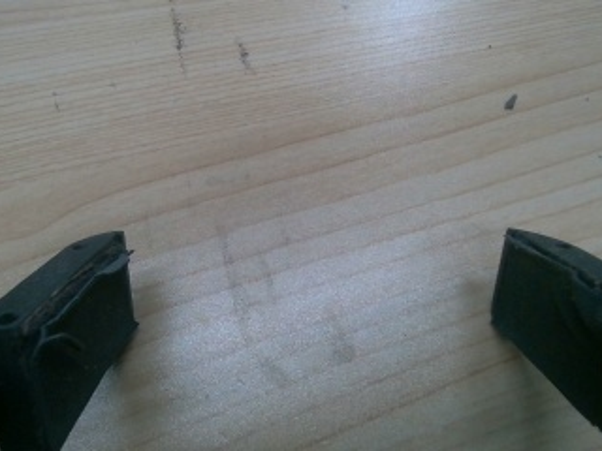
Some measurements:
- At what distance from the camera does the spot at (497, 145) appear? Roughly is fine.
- 13 centimetres.
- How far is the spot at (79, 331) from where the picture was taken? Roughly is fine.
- 7 centimetres.
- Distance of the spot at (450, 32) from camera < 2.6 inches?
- No.
